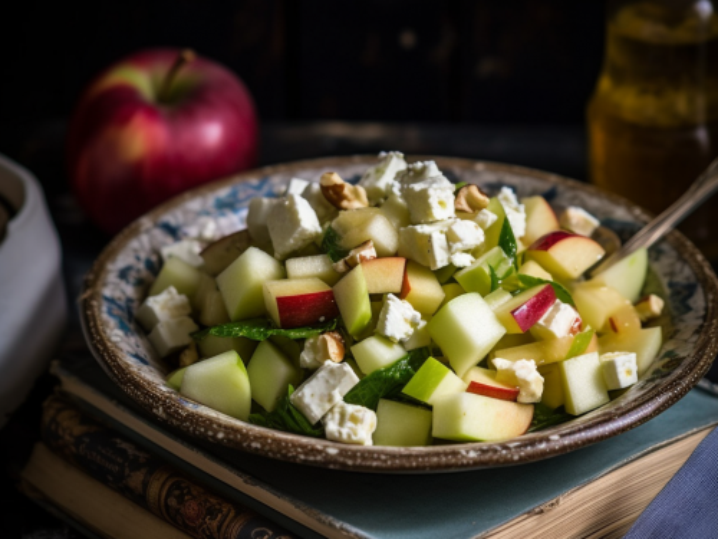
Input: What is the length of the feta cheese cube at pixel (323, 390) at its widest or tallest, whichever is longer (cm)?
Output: Best guess, 2.1 cm.
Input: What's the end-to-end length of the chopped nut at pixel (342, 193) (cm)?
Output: Maybe 1.9 cm.
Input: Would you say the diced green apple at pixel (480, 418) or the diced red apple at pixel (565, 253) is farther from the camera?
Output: The diced red apple, it's more distant.
